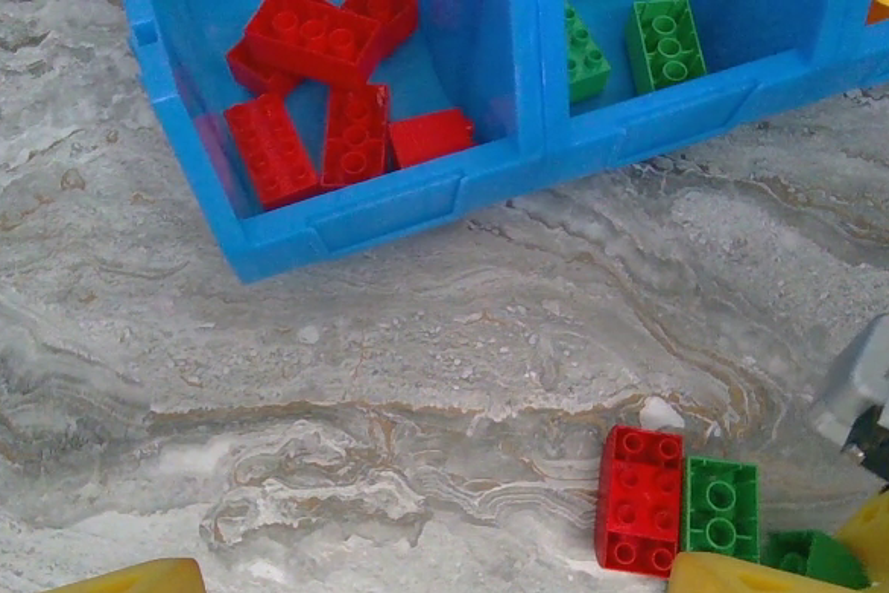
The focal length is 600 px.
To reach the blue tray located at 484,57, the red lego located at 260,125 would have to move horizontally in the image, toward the right.
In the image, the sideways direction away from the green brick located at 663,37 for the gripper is left.
